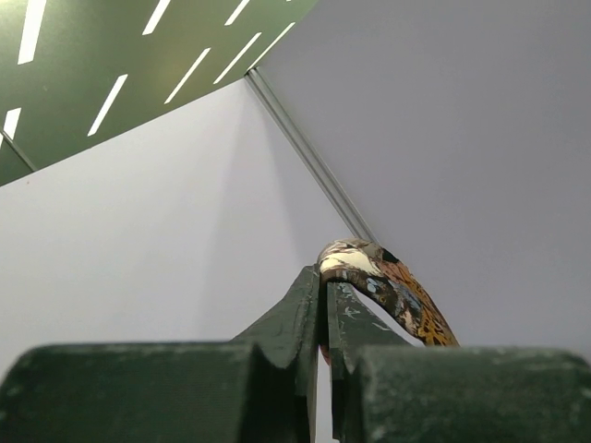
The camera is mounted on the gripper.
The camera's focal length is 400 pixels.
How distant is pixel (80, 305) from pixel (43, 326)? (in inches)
1.9 inches.
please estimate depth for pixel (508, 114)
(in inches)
26.4 inches.
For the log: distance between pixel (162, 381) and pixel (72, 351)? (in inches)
0.3 inches.
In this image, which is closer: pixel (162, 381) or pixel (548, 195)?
Pixel (162, 381).
